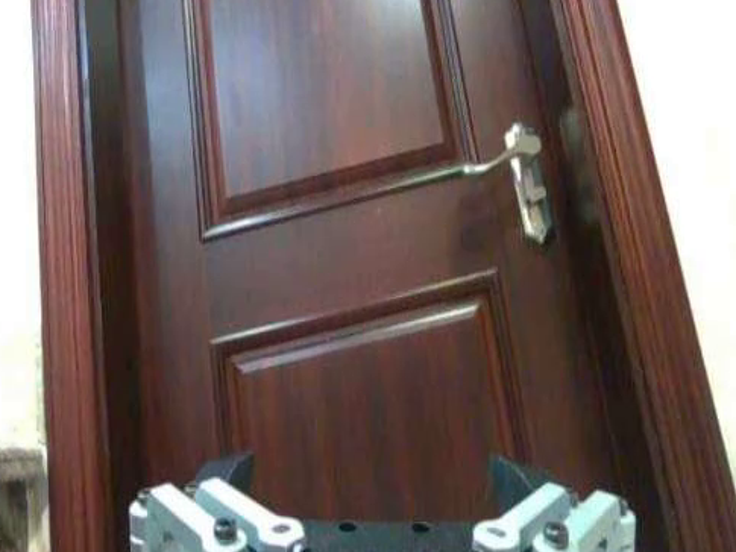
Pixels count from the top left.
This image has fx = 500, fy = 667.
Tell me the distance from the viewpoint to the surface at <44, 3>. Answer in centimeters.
I'd estimate 73.8cm.

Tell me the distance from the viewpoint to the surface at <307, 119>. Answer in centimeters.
I'd estimate 79.6cm.

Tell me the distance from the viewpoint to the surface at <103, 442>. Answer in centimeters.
I'd estimate 61.4cm.

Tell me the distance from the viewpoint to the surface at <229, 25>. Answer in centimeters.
I'd estimate 84.0cm.

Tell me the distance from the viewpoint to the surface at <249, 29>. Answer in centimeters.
I'd estimate 83.6cm.

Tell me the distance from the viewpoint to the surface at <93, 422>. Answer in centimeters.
I'd estimate 61.2cm.

